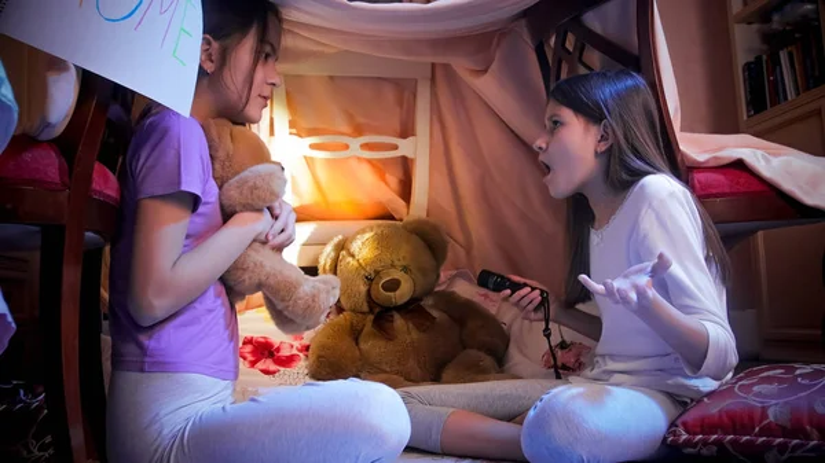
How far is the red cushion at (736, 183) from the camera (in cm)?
98.6
